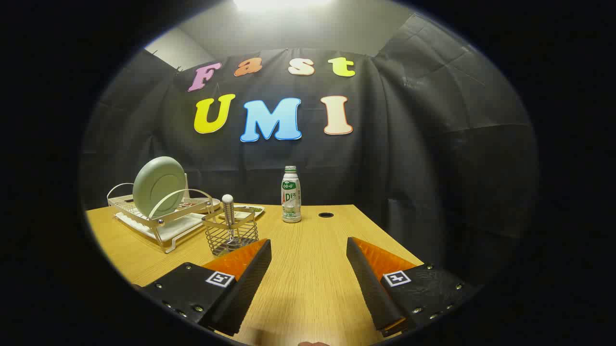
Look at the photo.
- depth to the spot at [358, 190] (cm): 83
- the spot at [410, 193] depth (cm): 65
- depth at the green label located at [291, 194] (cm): 47
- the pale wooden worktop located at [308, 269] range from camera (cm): 22
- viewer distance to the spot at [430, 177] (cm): 56
